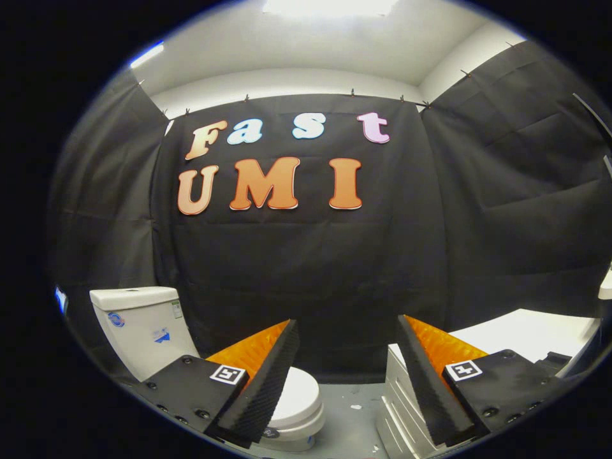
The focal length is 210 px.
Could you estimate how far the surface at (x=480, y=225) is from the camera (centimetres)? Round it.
77

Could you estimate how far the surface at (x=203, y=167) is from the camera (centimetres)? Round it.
124

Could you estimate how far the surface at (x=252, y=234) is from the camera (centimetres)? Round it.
115

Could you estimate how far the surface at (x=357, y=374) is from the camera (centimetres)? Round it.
101

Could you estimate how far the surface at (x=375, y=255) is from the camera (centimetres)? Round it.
107

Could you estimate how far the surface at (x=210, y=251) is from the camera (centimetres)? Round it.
118

